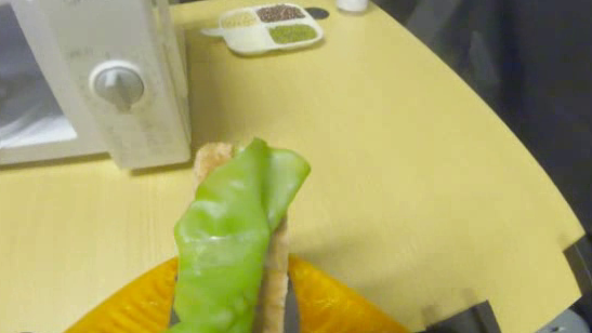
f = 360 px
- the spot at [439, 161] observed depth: 38.0 centimeters
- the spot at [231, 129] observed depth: 40.1 centimeters
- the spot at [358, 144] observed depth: 39.4 centimeters
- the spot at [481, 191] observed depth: 35.1 centimeters
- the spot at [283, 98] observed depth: 44.1 centimeters
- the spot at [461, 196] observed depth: 34.8 centimeters
